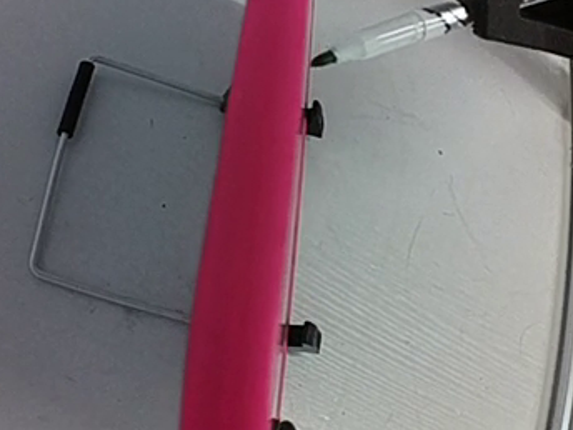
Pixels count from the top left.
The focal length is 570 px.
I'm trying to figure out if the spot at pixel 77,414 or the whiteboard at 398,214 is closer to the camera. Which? spot at pixel 77,414
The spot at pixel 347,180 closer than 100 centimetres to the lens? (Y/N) Y
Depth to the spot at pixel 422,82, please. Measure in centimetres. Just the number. 49.5
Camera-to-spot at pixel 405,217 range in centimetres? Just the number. 42.0
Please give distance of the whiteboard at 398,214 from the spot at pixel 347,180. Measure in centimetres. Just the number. 4.8
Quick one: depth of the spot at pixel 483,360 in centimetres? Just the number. 39.9
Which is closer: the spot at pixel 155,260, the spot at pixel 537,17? spot at pixel 537,17
